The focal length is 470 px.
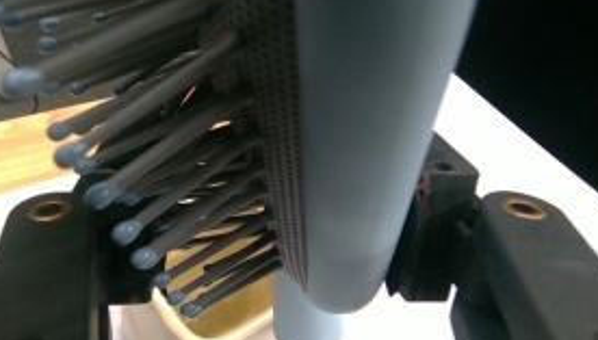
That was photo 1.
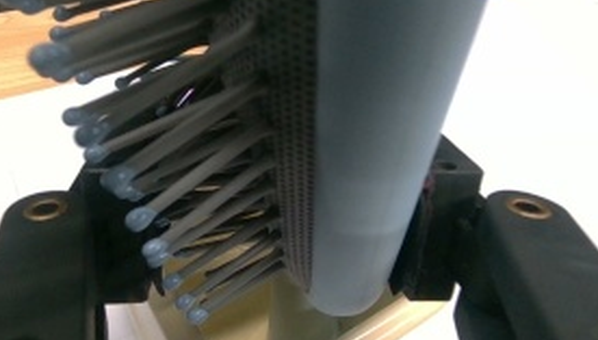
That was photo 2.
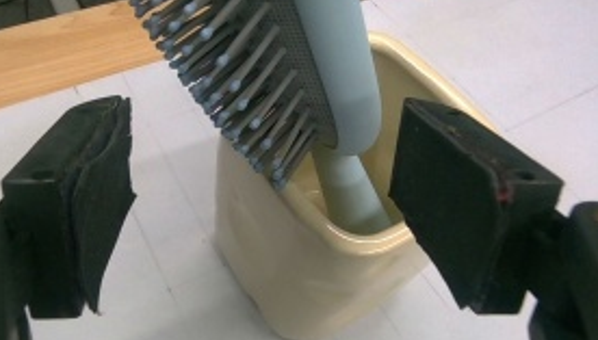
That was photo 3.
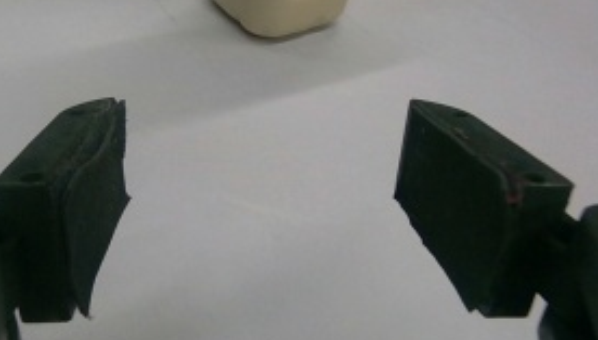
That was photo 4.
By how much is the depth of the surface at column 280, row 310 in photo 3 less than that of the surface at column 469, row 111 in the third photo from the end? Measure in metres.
0.138

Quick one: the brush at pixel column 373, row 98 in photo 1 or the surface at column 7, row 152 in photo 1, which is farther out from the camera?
surface at column 7, row 152 in photo 1

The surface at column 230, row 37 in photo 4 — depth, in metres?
0.304

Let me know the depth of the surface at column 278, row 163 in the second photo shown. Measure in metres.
0.075

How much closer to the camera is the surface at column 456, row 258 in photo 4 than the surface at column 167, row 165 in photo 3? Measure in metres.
0.173

